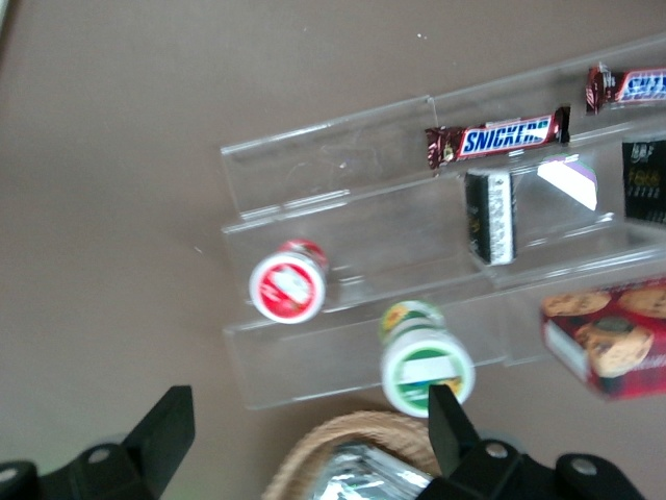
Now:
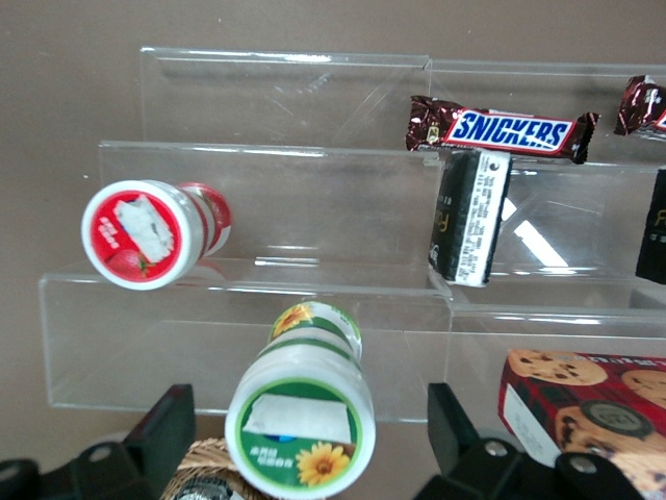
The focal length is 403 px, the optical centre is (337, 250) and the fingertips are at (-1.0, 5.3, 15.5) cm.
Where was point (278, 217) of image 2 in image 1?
[356, 247]
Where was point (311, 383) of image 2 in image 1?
[426, 350]
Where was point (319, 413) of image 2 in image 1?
[436, 364]
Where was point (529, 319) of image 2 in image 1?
[552, 275]
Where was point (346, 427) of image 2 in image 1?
[453, 368]
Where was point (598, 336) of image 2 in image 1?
[606, 271]
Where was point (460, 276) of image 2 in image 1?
[494, 260]
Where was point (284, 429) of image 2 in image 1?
[420, 378]
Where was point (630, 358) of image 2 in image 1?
[626, 286]
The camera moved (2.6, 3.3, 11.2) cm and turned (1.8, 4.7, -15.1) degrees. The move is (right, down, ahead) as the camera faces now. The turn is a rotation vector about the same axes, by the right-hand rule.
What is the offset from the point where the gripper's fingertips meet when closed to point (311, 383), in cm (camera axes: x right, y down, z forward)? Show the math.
In image 1: (426, 350)
Lens distortion: small
Without the rotation = (426, 350) rotated by (-1.8, -4.7, 15.1) degrees = (362, 378)
Shift in x = 362 - 311 = 51 px
Pixels from centre = 362 - 337 = 25 px
Depth = (focal length * move right - pixels from centre * move ahead) / shift = (403 * 2.6 - 25 * 11.2) / 51 = (1047.8 - 280) / 51 = 767.8 / 51 = 15.1 cm
Right of the camera = (x - centre x) * depth / focal length = (311 - 337) * 15.1 / 403 = -1.0 cm
Down from the camera = (y - centre y) * depth / focal length = (383 - 250) * 15.1 / 403 = 5.0 cm
Offset = (right, down, depth) - fingertips = (-1.0, 5.0, 15.1) - (-1.0, 5.3, 15.5) = (0.0, -0.3, -0.4) cm
Would closing now pinch that exact spot? yes
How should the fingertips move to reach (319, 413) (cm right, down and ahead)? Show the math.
In image 1: (436, 364)
Lens distortion: small
Without the rotation = (436, 364) rotated by (-1.8, -4.7, 15.1) degrees = (368, 394)
Shift in x = 368 - 319 = 49 px
Pixels from centre = 368 - 337 = 31 px
Depth = (focal length * move right - pixels from centre * move ahead) / shift = (403 * 2.6 - 31 * 11.2) / 49 = (1047.8 - 347.2) / 49 = 700.6 / 49 = 14.3 cm
Right of the camera = (x - centre x) * depth / focal length = (319 - 337) * 14.3 / 403 = -0.6 cm
Down from the camera = (y - centre y) * depth / focal length = (413 - 250) * 14.3 / 403 = 5.8 cm
Offset = (right, down, depth) - fingertips = (-0.6, 5.8, 14.3) - (-1.0, 5.3, 15.5) = (0.4, 0.5, -1.2) cm
Would closing now pinch that exact spot? yes
